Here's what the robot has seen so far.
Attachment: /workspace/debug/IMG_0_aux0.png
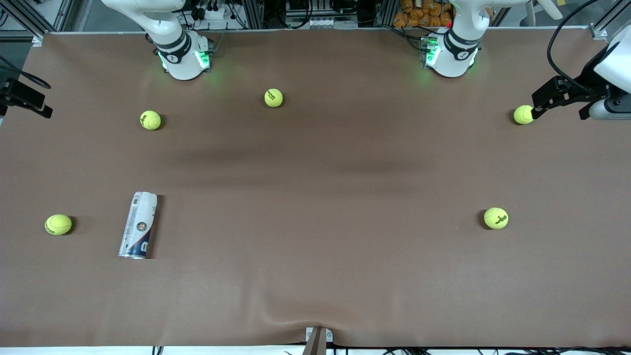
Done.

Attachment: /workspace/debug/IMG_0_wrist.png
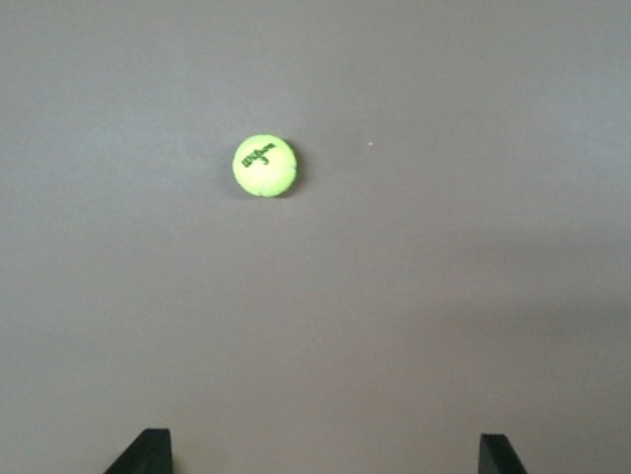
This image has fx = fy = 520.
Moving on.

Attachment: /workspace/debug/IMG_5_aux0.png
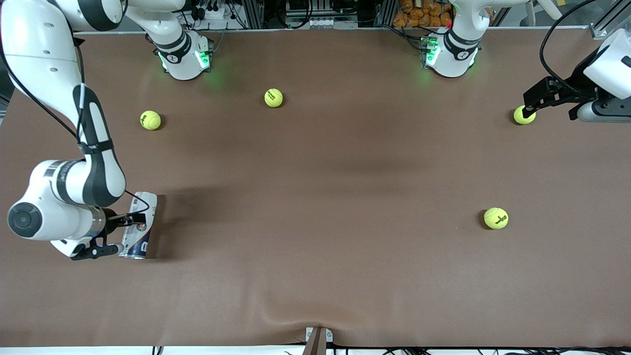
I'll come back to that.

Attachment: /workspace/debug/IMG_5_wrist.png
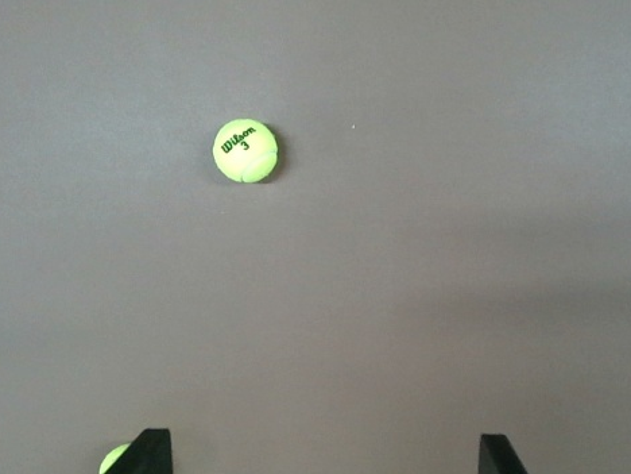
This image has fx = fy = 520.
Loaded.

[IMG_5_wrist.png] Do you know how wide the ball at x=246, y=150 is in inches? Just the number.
2.8
